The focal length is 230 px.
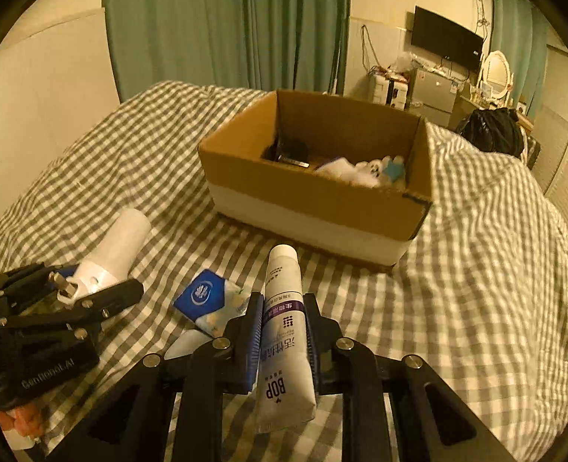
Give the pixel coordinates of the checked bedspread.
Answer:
(487, 288)

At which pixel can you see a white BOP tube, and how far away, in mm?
[284,325], 89 mm

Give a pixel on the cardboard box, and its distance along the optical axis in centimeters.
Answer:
(319,209), 18.9 centimeters

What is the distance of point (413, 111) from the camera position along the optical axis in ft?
4.734

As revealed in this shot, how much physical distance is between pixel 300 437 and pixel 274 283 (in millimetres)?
92

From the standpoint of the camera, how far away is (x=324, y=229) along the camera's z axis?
205mm

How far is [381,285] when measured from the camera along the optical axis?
0.682 feet

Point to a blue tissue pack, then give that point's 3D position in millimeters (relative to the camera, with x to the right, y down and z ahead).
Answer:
(207, 301), at (-67, 61, 188)

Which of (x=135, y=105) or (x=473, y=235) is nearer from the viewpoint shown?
(x=473, y=235)

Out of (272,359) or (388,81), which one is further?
(388,81)

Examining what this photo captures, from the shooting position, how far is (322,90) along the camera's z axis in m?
1.947

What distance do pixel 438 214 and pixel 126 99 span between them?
1078mm

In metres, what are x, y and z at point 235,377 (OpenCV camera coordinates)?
(-0.016, 0.047, 0.062)

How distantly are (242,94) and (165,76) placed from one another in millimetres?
799

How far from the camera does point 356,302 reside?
7.72 inches

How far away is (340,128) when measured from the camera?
0.306 meters

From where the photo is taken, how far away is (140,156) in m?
0.297

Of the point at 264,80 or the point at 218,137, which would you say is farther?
the point at 264,80

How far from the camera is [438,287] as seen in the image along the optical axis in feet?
0.579

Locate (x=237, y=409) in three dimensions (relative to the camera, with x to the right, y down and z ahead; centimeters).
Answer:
(-3.0, 11.6, 11.5)

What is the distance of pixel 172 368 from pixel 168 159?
348mm
